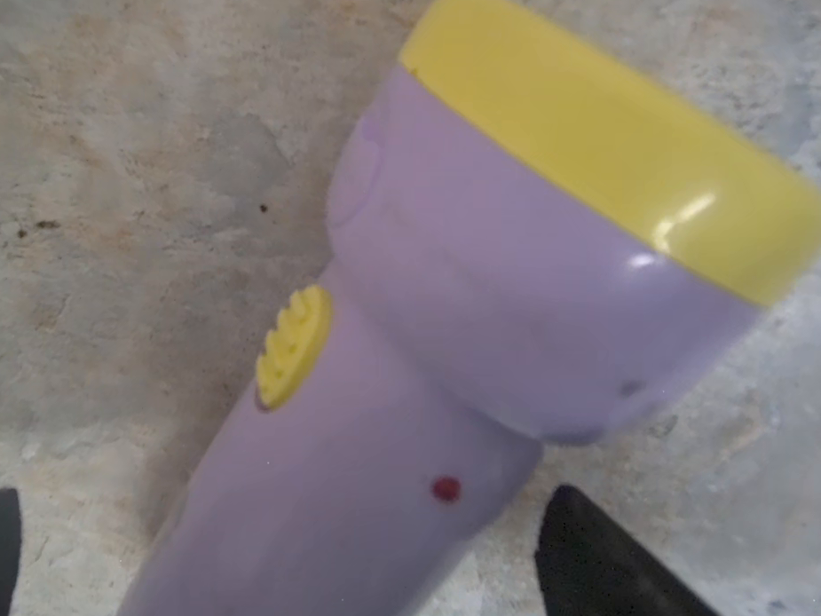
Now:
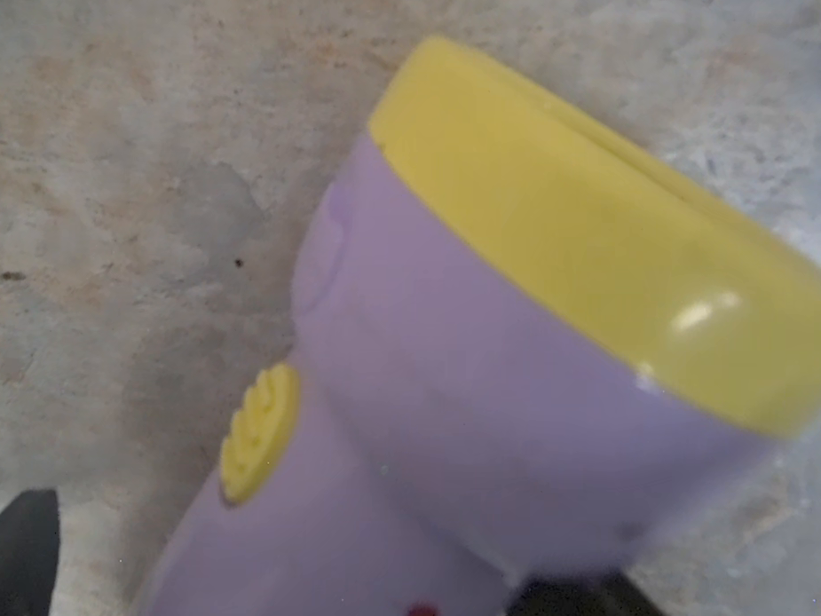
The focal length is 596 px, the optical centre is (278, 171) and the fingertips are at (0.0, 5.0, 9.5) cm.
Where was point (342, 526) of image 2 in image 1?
[375, 410]
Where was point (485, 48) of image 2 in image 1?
out of view
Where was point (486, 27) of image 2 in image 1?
out of view
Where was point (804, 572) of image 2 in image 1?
[775, 485]
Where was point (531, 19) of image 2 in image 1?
out of view
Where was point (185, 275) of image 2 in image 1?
[213, 221]
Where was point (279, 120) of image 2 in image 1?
[303, 73]
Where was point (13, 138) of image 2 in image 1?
[51, 93]
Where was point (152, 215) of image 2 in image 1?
[182, 164]
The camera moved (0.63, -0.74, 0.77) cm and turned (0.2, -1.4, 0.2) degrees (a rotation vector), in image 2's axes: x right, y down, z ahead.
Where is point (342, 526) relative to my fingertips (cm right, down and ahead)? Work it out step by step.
Match in image 1: (375, 410)
Lens distortion: small
With the camera's turn undone = (375, 410) rotated by (-0.2, 1.4, -0.2) degrees = (391, 413)
Shift in y = 413 - 526 = -113 px
Pixels from centre = 413 - 171 = 242 px
Depth = (focal length * move down - pixels from centre * move ahead) / shift = (596 * (-0.74) - 242 * 0.77) / (-113) = (-441.04 - 186.34) / (-113) = -627.38 / (-113) = 5.6 cm
Right of the camera: about 0.6 cm
Down from the camera: about 3.1 cm
Offset = (right, down, depth) - fingertips = (0.6, 3.1, 5.6) - (0.0, 5.0, 9.5) = (0.6, -1.9, -3.9) cm
Between the fingers? no
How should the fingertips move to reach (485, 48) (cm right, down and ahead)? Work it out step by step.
Match in image 1: out of view, so can't triangulate
Depth by eye: about 8.1 cm
Right of the camera = (x - centre x) * depth / focal length = (485 - 278) * 8.1 / 596 = 2.8 cm
Down from the camera = (y - centre y) * depth / focal length = (48 - 171) * 8.1 / 596 = -1.7 cm
Offset = (right, down, depth) - fingertips = (2.8, -1.7, 8.1) - (0.0, 5.0, 9.5) = (2.8, -6.7, -1.4) cm
Between the fingers? no
